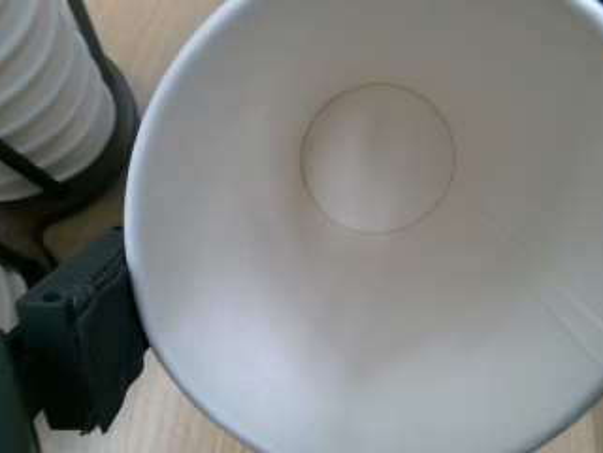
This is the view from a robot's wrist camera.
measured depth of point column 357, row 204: 144 millimeters
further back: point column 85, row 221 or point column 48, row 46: point column 85, row 221
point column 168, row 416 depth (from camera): 174 millimeters
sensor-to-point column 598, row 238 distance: 75 millimeters
